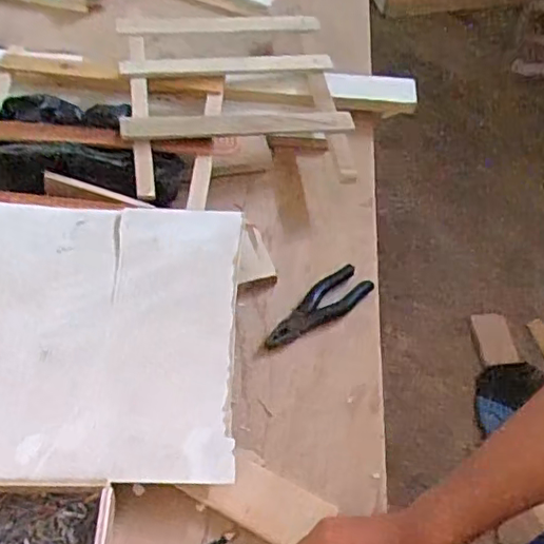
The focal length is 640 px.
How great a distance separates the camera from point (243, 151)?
33.34 inches

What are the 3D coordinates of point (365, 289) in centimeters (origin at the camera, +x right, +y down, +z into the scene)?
(10.9, 2.1, 74.6)

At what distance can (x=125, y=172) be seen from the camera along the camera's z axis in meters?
0.79

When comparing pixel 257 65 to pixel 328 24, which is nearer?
pixel 257 65

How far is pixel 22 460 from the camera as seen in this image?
571 mm

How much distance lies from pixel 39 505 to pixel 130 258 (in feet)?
0.87

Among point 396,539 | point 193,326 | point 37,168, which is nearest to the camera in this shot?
point 396,539

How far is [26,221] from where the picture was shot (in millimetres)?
695

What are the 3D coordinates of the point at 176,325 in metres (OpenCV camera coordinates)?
(-0.100, 0.056, 0.660)

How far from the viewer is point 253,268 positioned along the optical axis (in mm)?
768

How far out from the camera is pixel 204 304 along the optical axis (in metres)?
0.67

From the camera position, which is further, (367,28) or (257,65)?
(367,28)

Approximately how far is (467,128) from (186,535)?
0.70m

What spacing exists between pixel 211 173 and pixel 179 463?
0.40 meters

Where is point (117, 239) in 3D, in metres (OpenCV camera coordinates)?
(-0.169, -0.034, 0.698)

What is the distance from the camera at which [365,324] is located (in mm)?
729

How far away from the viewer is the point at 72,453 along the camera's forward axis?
0.58m

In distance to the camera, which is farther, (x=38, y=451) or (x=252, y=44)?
(x=252, y=44)

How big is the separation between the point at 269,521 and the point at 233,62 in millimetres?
602

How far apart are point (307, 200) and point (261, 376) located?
259 mm

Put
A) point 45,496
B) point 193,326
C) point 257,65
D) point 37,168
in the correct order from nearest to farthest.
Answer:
1. point 45,496
2. point 193,326
3. point 37,168
4. point 257,65

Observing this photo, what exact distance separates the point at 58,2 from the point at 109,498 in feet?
2.78

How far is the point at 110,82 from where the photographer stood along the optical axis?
89.7 cm
